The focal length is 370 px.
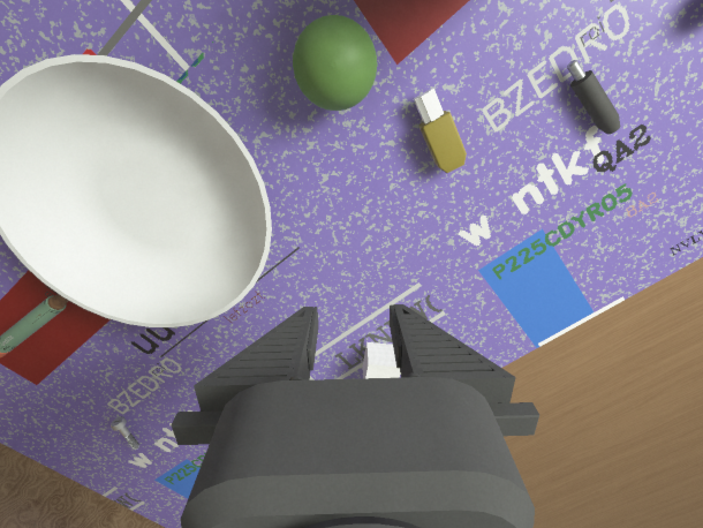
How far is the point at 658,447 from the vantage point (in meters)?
1.355

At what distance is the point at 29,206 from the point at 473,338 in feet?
1.032

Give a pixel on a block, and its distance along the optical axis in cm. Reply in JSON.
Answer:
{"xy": [379, 361], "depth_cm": 27.8}

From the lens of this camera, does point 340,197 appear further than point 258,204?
Yes

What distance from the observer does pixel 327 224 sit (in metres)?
0.249

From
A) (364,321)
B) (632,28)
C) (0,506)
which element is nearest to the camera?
(632,28)

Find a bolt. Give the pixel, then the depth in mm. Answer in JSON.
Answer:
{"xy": [125, 431], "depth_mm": 332}

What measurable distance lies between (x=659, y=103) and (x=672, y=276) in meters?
1.083

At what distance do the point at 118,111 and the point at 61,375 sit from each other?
235mm

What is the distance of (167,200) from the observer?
23.7 centimetres

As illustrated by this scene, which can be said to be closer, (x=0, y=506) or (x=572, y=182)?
(x=572, y=182)

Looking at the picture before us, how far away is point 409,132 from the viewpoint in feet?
0.729

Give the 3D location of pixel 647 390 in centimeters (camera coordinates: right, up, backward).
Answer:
(99.4, -42.5, -121.8)

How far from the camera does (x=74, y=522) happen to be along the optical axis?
386mm

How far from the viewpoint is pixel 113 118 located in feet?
0.692

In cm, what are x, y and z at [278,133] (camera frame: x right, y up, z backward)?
(-4.4, 7.9, -22.2)

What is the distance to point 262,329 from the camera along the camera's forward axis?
0.290m

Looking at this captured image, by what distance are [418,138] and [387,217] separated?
54 millimetres

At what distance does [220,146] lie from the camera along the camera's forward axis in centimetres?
21.1

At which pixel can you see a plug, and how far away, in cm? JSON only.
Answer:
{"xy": [439, 133], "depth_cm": 20.9}

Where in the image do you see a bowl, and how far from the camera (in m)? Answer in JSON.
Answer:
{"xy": [125, 191], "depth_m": 0.234}

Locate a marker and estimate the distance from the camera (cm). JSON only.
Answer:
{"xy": [27, 325], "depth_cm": 27.1}

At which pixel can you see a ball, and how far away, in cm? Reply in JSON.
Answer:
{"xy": [334, 62], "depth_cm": 16.7}
